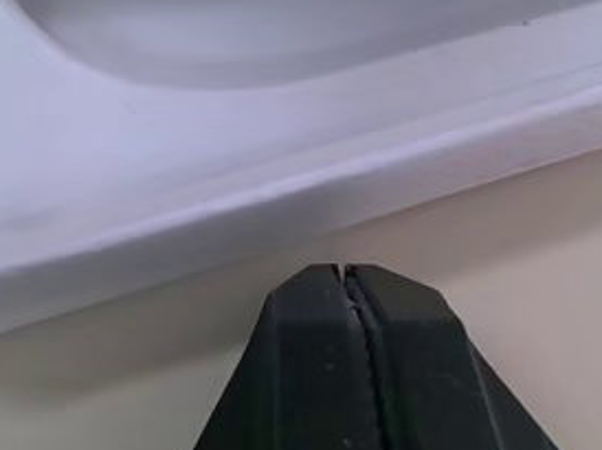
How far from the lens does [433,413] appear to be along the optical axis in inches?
2.63

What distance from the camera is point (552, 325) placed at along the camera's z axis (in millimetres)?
107

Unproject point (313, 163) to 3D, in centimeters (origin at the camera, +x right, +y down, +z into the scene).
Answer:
(0.1, -0.6, 9.2)

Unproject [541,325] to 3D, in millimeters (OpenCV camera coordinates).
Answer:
(29, 12, 106)

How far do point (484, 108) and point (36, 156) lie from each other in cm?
4.8

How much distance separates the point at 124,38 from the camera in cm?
10.5

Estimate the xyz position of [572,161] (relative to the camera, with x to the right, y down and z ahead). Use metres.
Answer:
(0.034, -0.008, 0.109)

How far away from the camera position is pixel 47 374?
0.10m

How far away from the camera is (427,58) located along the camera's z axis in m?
0.10

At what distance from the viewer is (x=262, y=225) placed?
9.4cm

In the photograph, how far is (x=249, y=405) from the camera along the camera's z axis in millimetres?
68

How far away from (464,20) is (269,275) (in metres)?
0.04

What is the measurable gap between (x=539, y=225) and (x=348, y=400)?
4.9cm

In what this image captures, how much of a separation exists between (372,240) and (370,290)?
0.066 feet

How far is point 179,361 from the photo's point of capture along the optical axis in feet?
0.32

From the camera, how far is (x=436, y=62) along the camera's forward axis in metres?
0.10

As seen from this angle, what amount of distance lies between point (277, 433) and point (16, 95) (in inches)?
2.06

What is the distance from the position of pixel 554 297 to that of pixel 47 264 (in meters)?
0.06
